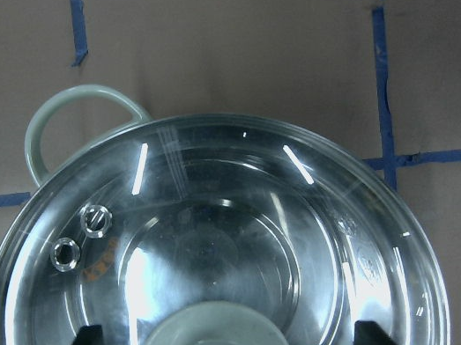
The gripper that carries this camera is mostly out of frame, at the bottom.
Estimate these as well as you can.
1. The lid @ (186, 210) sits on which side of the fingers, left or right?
Left
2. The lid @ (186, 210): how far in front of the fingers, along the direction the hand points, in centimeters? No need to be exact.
14 cm
